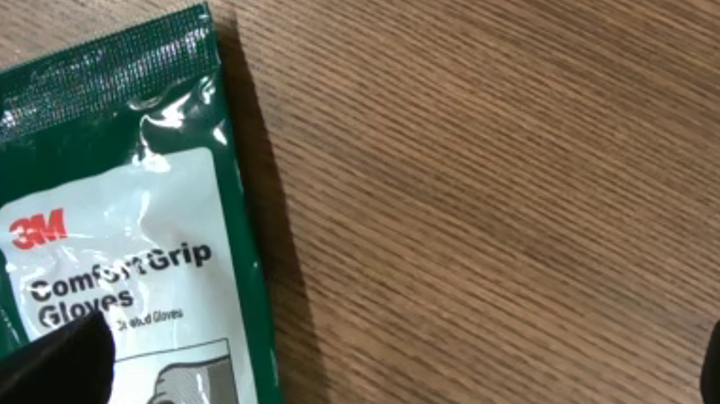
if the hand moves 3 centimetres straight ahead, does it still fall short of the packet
Yep
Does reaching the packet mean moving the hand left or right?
Left
